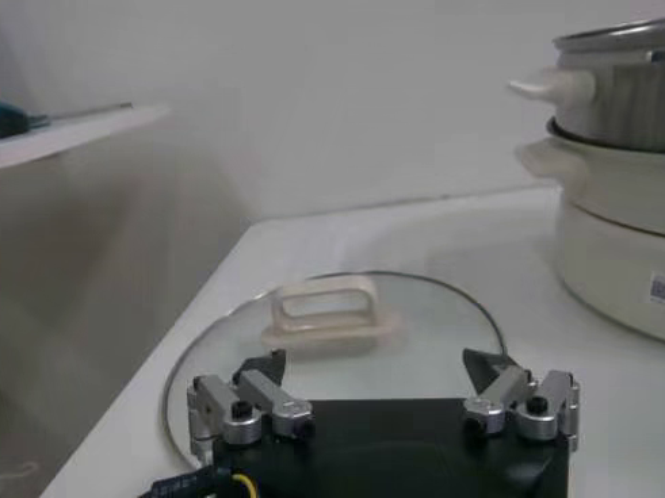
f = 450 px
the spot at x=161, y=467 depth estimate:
30.2 cm
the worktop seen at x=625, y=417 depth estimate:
27.1 cm
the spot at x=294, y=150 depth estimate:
70.5 cm
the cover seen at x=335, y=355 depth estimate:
37.9 cm
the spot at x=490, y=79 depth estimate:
63.3 cm
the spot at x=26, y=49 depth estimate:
68.4 cm
